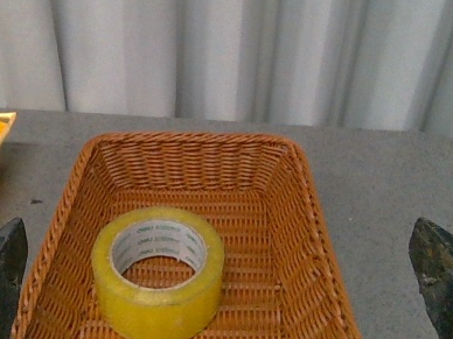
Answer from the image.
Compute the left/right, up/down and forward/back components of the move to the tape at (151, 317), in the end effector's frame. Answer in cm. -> left: 2.3 centimeters; down: 22.8 centimeters; forward: 15.2 centimeters
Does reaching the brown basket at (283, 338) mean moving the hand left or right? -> right
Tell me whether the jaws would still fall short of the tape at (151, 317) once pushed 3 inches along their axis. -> yes
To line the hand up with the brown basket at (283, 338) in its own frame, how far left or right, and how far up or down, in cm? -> right: 8.2 centimeters; down: 26.7 centimeters
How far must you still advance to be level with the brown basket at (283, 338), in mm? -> 162 millimeters
